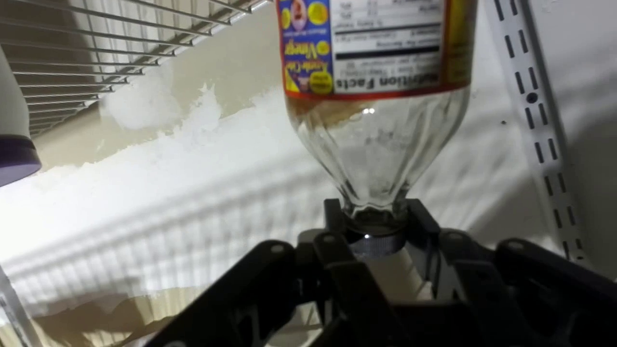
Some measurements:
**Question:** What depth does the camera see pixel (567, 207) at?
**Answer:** 31.8 cm

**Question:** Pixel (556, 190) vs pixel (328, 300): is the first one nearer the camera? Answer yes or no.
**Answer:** no

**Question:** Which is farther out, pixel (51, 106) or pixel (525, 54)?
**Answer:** pixel (51, 106)

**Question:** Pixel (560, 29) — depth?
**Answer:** 29.1 cm

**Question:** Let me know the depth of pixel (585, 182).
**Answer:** 31.2 cm

